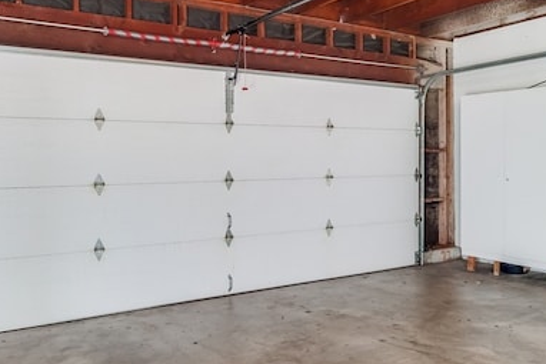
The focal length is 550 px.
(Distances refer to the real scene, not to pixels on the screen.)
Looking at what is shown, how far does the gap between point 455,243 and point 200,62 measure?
3.74 meters

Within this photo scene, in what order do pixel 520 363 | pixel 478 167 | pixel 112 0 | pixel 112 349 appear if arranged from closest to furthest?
pixel 520 363 → pixel 112 349 → pixel 112 0 → pixel 478 167

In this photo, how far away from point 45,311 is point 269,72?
9.38 ft

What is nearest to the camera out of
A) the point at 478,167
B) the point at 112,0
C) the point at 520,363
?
the point at 520,363

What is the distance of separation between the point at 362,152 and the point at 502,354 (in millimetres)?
2990

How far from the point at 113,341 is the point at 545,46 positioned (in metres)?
4.94

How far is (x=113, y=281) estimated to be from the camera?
4767 millimetres

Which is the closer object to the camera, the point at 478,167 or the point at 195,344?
the point at 195,344

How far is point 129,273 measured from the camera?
15.8 ft

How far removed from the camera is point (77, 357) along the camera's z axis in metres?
3.77

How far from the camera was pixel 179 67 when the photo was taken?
500 centimetres

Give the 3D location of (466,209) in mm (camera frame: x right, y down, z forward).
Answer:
(2178, 306, 6017)

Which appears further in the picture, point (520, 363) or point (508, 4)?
point (508, 4)

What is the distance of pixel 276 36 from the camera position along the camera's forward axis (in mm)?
5639

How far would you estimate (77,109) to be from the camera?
15.2ft

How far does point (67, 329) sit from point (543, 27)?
5294 millimetres

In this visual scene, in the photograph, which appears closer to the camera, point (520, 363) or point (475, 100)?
point (520, 363)

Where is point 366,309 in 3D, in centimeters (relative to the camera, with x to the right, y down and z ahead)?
(79, 107, 462)

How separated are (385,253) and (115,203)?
9.77 ft

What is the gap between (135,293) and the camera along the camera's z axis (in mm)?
4850

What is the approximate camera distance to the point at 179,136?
5021 mm

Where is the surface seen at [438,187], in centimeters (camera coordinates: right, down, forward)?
(205, 7, 668)

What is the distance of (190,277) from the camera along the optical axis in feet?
16.7
